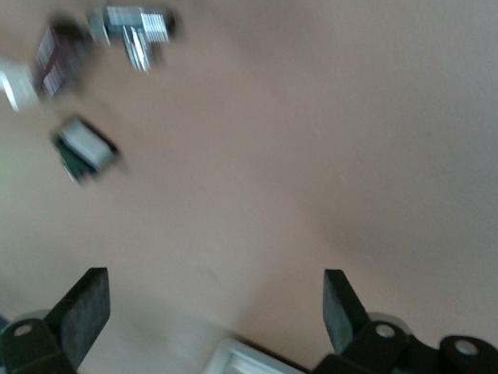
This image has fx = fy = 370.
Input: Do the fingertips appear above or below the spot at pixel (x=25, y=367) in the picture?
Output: Above
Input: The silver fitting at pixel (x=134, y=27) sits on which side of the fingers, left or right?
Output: Left
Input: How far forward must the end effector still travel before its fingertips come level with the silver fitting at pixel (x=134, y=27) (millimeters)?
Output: Around 89 mm
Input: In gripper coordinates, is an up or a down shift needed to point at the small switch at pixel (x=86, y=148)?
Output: Up
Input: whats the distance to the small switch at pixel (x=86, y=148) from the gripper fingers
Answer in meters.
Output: Around 0.209 m
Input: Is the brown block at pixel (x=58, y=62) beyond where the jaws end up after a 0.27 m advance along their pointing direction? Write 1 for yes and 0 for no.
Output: 0
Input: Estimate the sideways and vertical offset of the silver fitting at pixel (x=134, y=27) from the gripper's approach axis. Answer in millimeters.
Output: 59 mm left and 136 mm up
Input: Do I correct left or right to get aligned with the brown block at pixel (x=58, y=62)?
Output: Left
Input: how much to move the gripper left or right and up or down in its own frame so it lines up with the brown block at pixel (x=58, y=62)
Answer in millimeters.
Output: 124 mm left and 118 mm up
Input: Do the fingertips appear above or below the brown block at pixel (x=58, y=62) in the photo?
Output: Below
